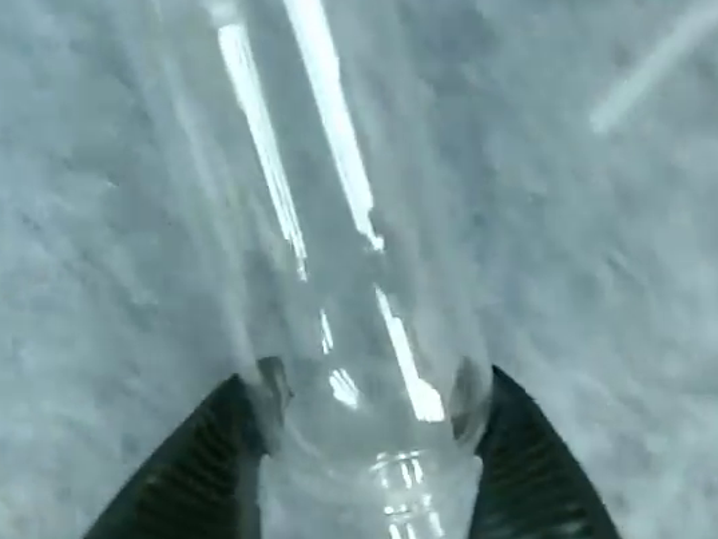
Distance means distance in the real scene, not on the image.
The vector from the spot at pixel [651, 123] to the spot at pixel [71, 448] has a length of 13.4 cm.
The spot at pixel [71, 448] appears at a camera distance of 13.1 cm.
The camera sees the spot at pixel [2, 198] at a depth of 12.1 cm.
The spot at pixel [54, 328] and the spot at pixel [460, 7] sit about 10.1 cm from each other.
Along the camera's viewing axis, the spot at pixel [460, 7] is 10.9 cm out.
The segment joining the spot at pixel [68, 431] and the spot at pixel [2, 198] has a length of 4.9 cm.
In this image, the depth of the spot at pixel [68, 431] is roughly 13.0 cm.
